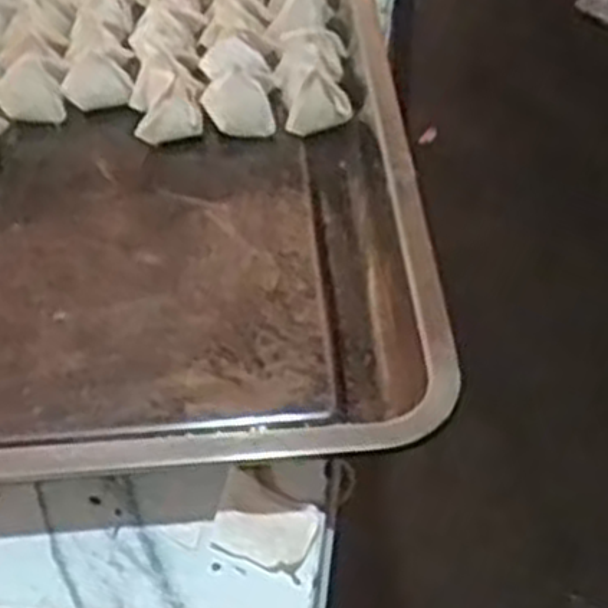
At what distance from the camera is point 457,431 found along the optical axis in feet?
4.693

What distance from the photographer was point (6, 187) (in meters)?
0.686

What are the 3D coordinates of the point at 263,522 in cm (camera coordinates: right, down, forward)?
(-1.9, 10.2, 50.2)

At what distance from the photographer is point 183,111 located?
69.2 centimetres

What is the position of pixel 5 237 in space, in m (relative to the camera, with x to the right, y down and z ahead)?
(-0.178, -0.038, 0.658)

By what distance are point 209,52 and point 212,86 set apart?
41 mm

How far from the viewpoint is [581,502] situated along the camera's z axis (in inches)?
55.95

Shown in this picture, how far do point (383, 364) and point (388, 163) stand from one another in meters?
0.121

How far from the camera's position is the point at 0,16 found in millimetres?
779

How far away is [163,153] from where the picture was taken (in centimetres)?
71.0

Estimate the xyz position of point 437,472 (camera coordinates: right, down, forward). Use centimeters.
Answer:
(17.4, 22.0, 142.2)

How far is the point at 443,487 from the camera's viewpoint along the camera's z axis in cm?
142.3

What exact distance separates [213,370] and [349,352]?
0.074 metres

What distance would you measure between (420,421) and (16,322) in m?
0.248

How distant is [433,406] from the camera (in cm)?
48.9

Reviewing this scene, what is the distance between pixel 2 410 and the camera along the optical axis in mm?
560
